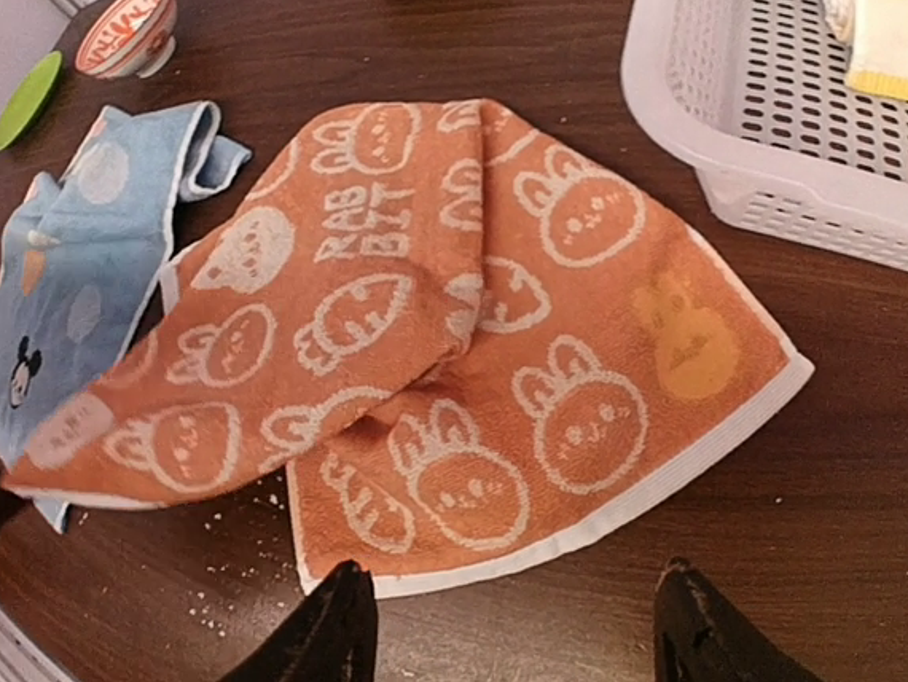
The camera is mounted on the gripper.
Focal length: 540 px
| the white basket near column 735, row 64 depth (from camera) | 0.254 m. |
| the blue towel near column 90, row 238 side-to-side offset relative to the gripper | Left 0.301 m. |
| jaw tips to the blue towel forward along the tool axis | 0.238 m. |
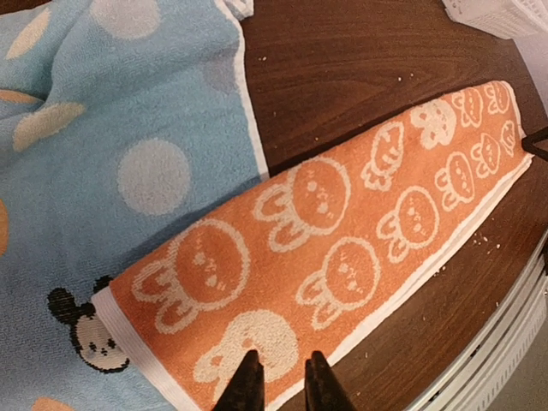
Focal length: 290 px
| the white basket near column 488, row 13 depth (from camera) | 0.238 m. |
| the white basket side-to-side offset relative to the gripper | Right 0.259 m. |
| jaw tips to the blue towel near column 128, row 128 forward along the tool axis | 0.094 m. |
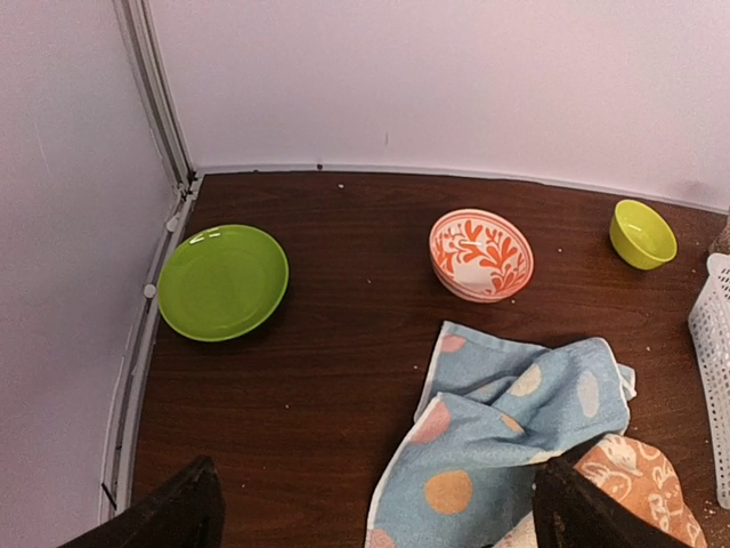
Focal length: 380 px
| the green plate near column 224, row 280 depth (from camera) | 0.407 m. |
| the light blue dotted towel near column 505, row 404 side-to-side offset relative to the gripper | Right 0.118 m. |
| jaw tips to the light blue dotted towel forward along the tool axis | 0.194 m. |
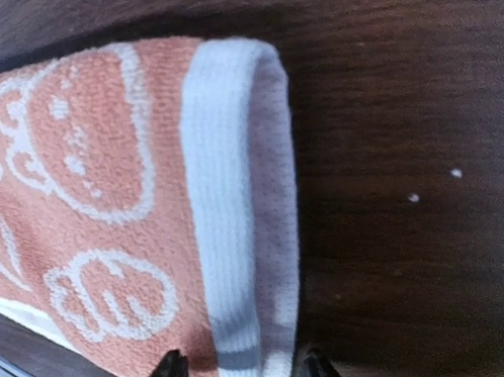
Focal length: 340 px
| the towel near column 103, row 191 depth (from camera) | 0.082 m. |
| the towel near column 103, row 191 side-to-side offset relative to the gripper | Left 0.035 m. |
